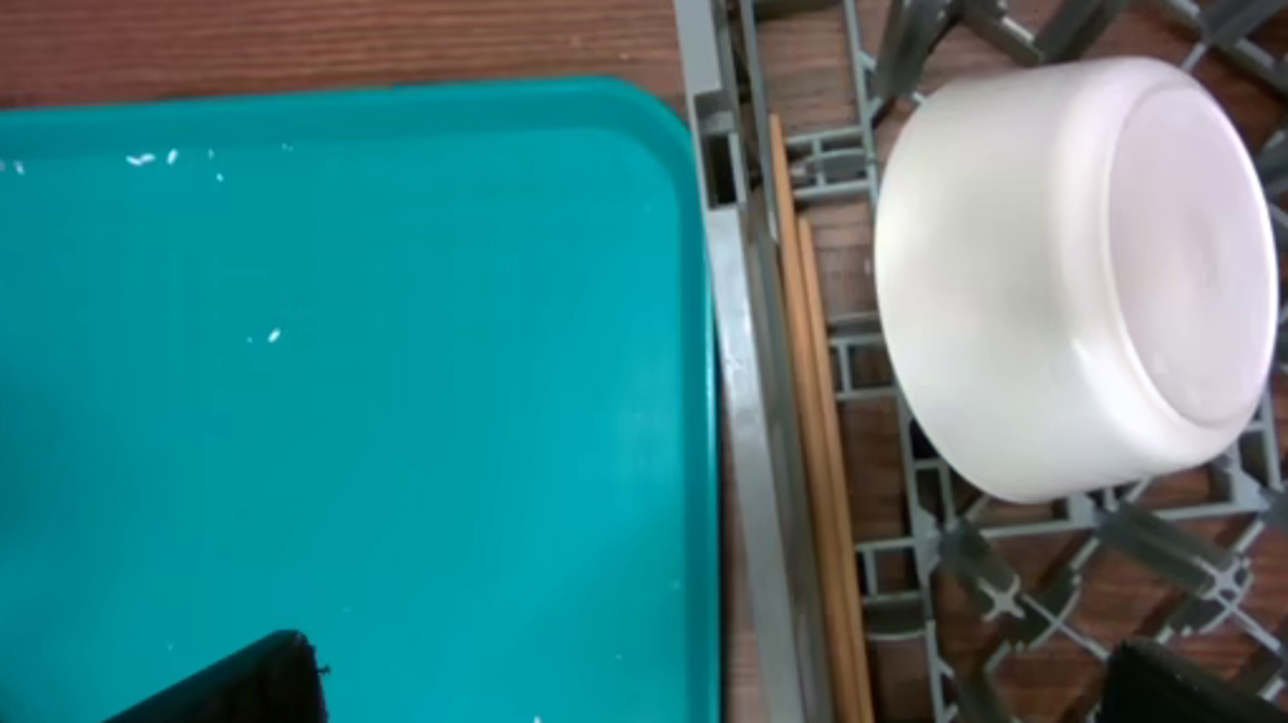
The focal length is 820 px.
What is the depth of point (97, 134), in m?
0.332
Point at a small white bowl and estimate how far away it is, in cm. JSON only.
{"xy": [1077, 253], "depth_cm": 17.0}
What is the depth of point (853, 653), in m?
0.270
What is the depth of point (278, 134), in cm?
32.4
